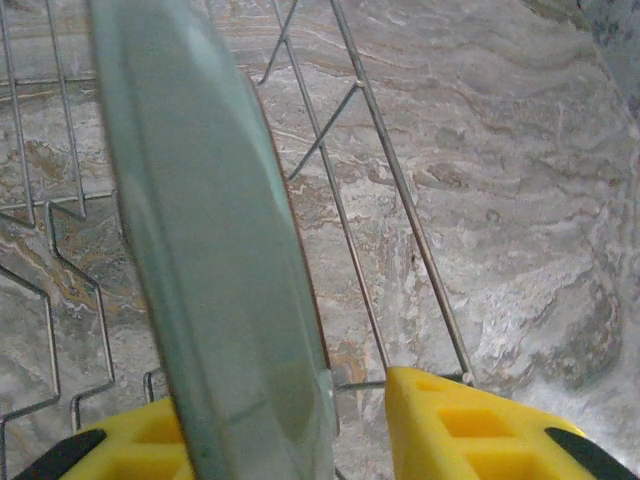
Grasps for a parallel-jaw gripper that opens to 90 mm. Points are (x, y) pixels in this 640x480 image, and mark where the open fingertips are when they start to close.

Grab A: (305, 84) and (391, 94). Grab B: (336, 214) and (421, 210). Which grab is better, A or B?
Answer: B

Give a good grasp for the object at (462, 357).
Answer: [[341, 200], [416, 204]]

